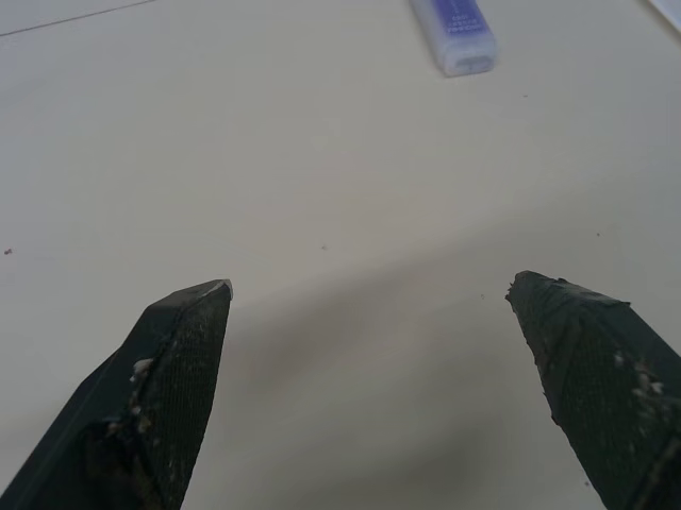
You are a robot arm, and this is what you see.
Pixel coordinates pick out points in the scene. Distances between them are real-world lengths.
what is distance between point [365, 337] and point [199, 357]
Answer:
7.1 cm
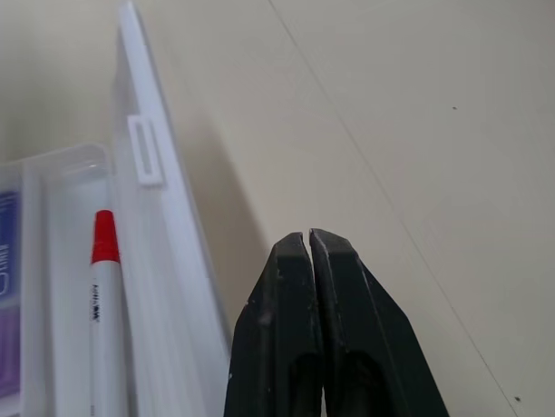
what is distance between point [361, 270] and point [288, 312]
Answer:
1.9 cm
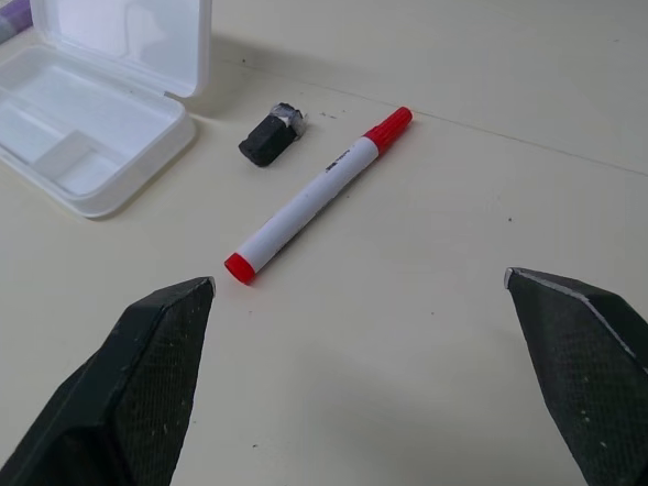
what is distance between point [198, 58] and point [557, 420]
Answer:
25.1 cm
